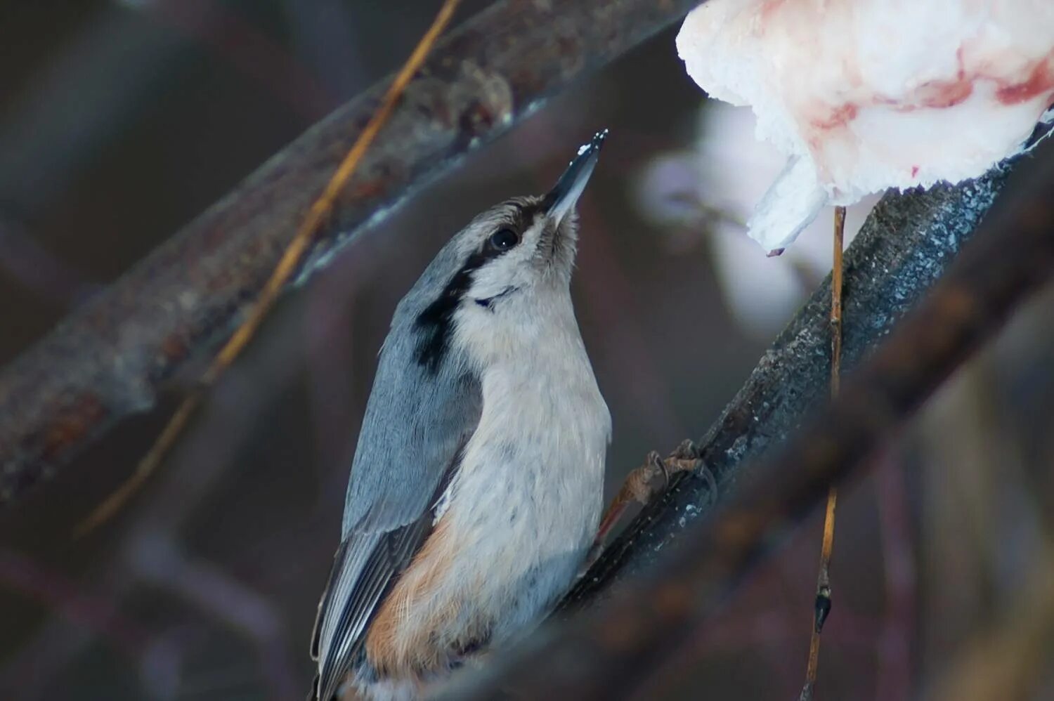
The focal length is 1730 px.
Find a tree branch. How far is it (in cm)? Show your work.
Position in the image: (805, 357)
Edge pixels: (571, 606), (1005, 166)
Apparent span = sqrt((1005 - 571)**2 + (606 - 166)**2) = 618 px
Physical span ~ 11.8 cm
Distance = focal length * physical span / apparent span = 1730 * 11.8 / 618 = 33.0 cm
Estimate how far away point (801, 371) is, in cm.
33.3
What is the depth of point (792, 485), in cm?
20.9
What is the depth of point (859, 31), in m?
0.27
